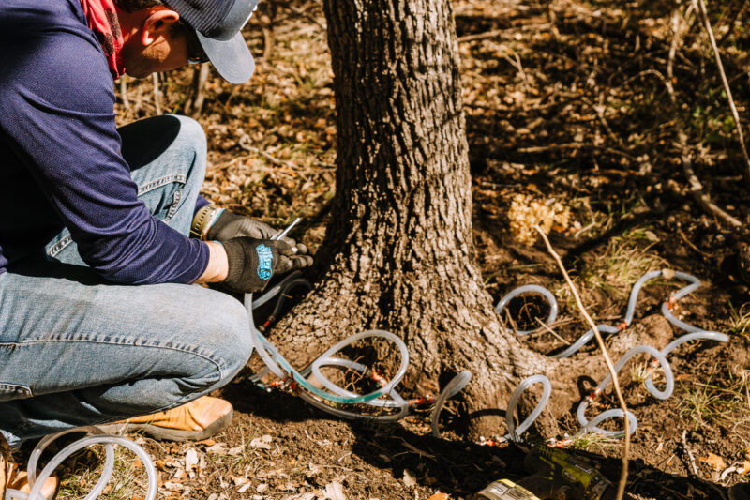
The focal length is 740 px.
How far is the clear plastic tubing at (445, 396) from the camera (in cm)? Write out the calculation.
Endpoints: (467, 370), (433, 434)
Actual size ≈ 24.2 cm
Apparent size = sqrt((467 - 433)^2 + (434 - 370)^2) = 72 px
Depth = focal length * actual size / apparent size = 740 * 24.2 / 72 = 248.7 cm
